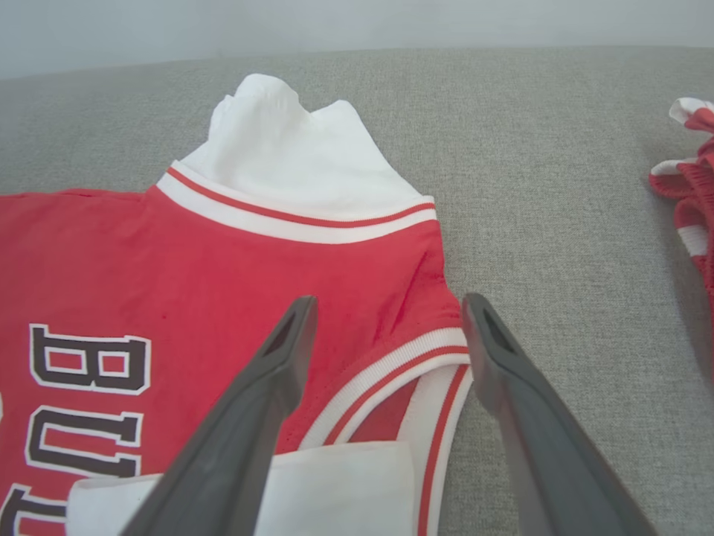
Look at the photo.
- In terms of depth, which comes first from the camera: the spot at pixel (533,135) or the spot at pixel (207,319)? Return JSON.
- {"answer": "spot at pixel (207,319)"}
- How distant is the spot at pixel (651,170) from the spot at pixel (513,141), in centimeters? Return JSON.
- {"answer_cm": 7.8}
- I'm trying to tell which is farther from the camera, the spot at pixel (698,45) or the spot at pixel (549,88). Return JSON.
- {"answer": "spot at pixel (698,45)"}
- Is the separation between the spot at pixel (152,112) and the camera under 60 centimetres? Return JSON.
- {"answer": true}
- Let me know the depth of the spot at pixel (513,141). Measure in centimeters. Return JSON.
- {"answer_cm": 22.2}
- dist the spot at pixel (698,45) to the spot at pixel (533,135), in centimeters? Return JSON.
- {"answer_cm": 37.8}
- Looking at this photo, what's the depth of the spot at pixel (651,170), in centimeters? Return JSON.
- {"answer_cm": 18.4}
